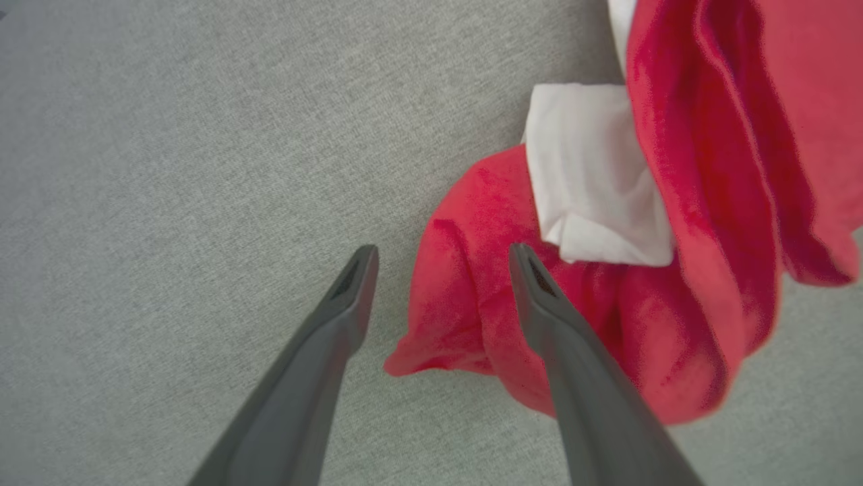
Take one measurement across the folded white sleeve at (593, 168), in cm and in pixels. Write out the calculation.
Actual span ~ 6.3 cm
Edges: (578, 83), (611, 263)
Span in the image = sqrt((611 - 578)**2 + (263 - 83)**2) = 183 px
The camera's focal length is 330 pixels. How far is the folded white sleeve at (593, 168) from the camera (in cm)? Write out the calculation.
Distance = focal length * actual span / span in the image = 330 * 6.3 / 183 = 11.4 cm
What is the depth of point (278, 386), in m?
0.06
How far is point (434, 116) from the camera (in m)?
0.14
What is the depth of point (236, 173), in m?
0.14
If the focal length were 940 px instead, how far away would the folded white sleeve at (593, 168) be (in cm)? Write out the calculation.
Distance = focal length * actual span / span in the image = 940 * 6.3 / 183 = 32.4 cm
